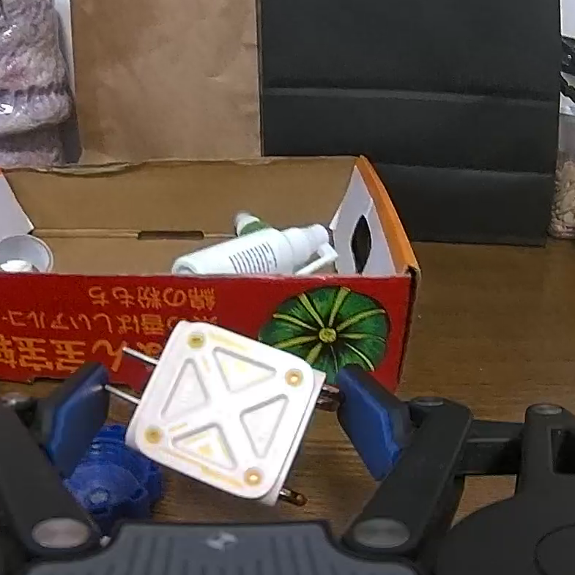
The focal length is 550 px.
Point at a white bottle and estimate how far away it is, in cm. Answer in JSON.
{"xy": [260, 253], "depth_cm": 26.1}
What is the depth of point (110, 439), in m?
0.214
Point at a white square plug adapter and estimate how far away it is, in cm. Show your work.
Position in the image: (225, 409)
Edge pixels: (149, 377), (301, 441)
Size in pixels = √((301 - 149)² + (441 - 377)²) = 165 px
Actual size ≈ 3.9 cm
Distance = focal length · actual size / size in pixels = 550 · 3.9 / 165 = 13.0 cm
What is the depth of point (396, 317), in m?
0.231
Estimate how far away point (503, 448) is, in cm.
8.3
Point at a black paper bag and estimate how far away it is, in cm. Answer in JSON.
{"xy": [406, 44], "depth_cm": 39.9}
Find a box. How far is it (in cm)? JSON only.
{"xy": [113, 322], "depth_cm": 25.1}
